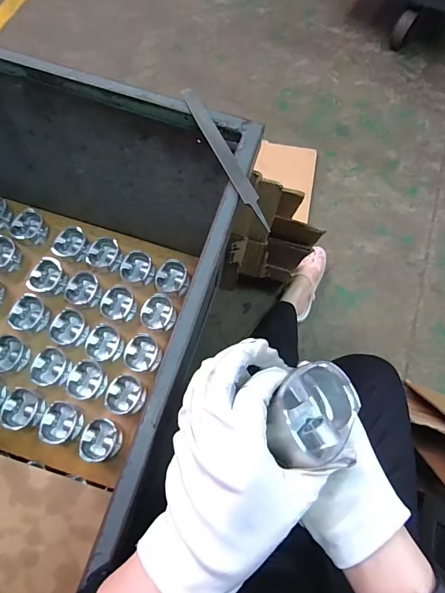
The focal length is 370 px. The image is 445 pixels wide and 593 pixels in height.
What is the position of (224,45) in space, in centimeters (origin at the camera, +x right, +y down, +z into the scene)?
(0.9, -102.9, 150.2)

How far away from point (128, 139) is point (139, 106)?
7.5 centimetres

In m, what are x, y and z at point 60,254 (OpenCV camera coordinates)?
(-0.362, -0.095, 0.822)

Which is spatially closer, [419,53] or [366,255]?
[366,255]

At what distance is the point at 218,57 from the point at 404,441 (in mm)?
1493

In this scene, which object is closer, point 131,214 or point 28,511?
point 28,511

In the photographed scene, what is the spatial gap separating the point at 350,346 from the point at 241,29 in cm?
135.5

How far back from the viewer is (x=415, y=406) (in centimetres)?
95.0

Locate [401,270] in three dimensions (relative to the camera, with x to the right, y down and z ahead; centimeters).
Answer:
(58.2, -8.6, 119.1)

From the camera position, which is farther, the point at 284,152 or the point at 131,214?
the point at 284,152

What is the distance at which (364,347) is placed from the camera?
111.1 centimetres

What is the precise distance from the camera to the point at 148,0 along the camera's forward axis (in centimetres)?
151.7

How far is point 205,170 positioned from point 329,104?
109.1 cm

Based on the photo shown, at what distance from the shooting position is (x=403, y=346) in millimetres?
1115

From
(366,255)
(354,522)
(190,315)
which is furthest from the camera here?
(366,255)

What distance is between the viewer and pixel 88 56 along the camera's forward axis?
4.467 feet

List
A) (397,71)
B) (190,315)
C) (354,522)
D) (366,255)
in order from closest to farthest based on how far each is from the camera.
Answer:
(354,522), (190,315), (366,255), (397,71)

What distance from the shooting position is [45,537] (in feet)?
2.027

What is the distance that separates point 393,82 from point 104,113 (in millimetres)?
1366

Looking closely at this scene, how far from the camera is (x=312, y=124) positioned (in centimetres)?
139.6

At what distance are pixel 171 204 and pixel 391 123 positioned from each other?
1.101m

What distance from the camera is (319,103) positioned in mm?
1387

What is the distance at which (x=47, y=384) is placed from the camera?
0.728 meters
